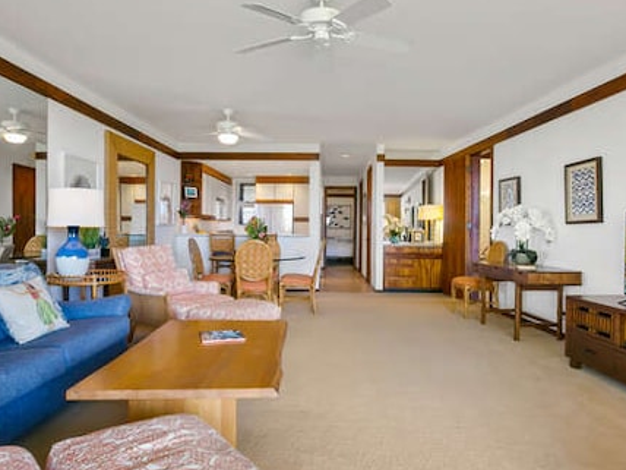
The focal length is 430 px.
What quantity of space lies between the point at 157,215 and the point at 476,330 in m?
4.70

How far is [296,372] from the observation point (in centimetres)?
316

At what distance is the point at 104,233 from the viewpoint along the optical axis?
194 inches

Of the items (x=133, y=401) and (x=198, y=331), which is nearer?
(x=133, y=401)

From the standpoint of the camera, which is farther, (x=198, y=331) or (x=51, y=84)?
(x=51, y=84)

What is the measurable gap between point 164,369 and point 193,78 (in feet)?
10.1

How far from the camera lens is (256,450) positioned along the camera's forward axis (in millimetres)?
2026

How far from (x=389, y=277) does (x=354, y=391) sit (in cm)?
462

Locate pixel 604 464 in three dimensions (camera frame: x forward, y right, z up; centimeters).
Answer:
(188, 134, -105)

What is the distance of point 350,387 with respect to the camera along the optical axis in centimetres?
287

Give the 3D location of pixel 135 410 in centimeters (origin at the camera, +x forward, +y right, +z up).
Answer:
(182, -75, -75)

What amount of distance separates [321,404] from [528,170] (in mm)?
3792

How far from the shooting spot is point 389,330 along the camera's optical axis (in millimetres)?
4525

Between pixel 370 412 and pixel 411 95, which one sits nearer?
pixel 370 412

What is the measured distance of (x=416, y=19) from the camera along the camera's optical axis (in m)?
2.86

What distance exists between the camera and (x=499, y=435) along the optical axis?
2.16 m

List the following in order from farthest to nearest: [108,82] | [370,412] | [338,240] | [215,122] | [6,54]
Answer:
1. [338,240]
2. [215,122]
3. [108,82]
4. [6,54]
5. [370,412]

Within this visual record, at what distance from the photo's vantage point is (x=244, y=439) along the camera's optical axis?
213 cm

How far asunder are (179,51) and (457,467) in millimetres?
3440

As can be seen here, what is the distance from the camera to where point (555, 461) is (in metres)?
1.91

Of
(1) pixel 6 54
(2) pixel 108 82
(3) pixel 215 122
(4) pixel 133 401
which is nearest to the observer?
(4) pixel 133 401

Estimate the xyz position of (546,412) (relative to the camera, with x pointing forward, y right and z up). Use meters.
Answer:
(2.45, 1.38, -1.05)

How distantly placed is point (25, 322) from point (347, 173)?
8.71 m
